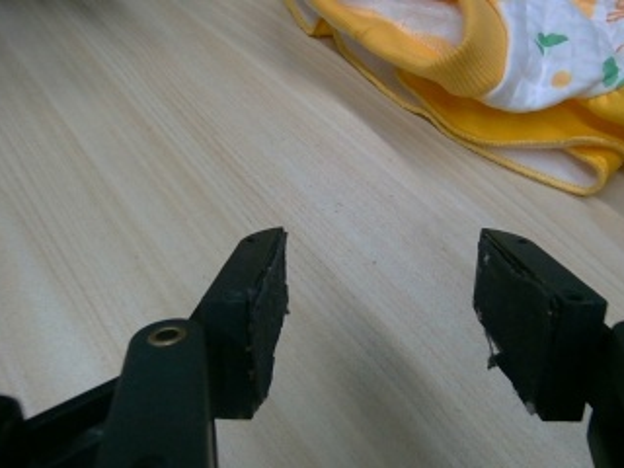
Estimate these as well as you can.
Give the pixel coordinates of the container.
Not in view.
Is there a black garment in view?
No.
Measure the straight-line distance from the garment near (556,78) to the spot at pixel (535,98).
1 centimeter.
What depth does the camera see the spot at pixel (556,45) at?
16 centimeters.
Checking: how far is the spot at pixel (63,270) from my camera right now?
16 centimeters.
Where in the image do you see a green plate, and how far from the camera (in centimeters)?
Not in view.
